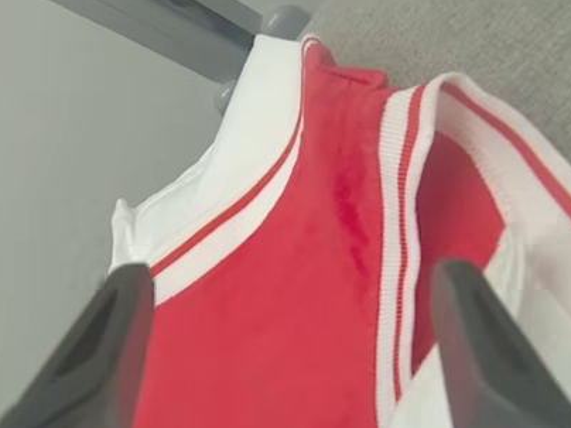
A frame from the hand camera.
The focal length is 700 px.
<question>Identify whichever of the point at x=385, y=394 and the point at x=174, y=339 lies farther from the camera.</question>
<answer>the point at x=174, y=339</answer>
<question>How far apart are the point at x=174, y=339 and the point at x=436, y=16 in real space, point to point?</question>
<answer>150 mm</answer>
<question>I'd like the distance from the camera to the point at x=293, y=315.</question>
<answer>217 mm</answer>
<question>The point at x=10, y=197 nearer to the lens than the point at x=436, y=16?</question>
<answer>no</answer>
